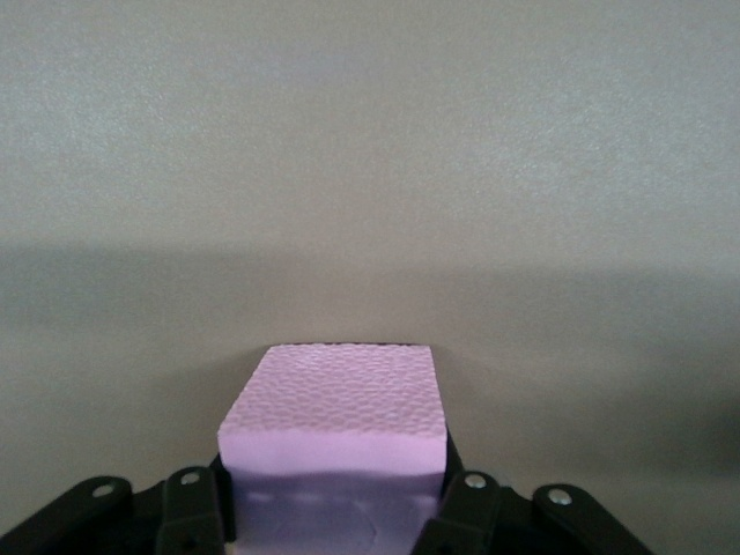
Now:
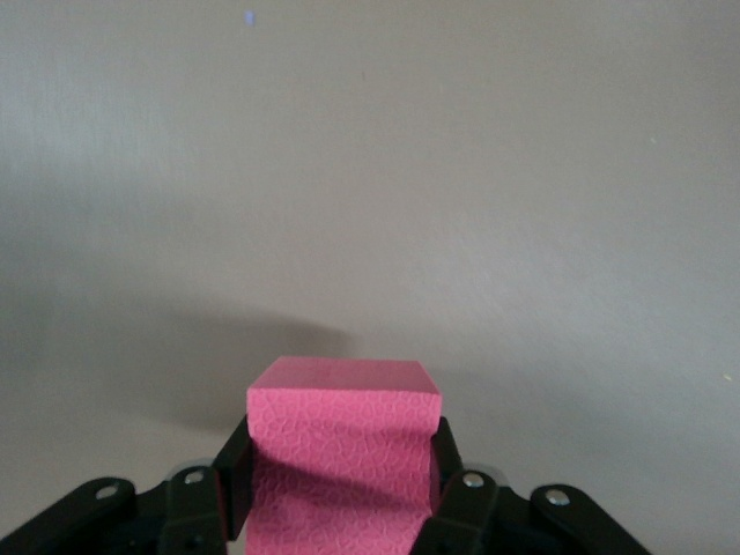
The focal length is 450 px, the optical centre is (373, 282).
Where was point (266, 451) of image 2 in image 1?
moved
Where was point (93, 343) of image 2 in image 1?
out of view
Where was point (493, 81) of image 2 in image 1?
out of view
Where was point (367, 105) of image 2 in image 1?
out of view
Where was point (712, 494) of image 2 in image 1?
out of view
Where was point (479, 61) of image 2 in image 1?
out of view
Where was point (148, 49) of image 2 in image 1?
out of view
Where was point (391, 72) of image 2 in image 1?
out of view
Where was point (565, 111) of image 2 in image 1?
out of view
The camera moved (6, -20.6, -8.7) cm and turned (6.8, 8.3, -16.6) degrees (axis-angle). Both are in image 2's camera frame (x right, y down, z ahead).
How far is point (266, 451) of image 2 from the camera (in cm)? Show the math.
Same point in image 1: it moved, so can't triangulate
Depth by eye ~ 13.7 cm
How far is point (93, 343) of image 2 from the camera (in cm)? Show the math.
Same point in image 1: out of view, so can't triangulate
Depth by eye ~ 23.1 cm
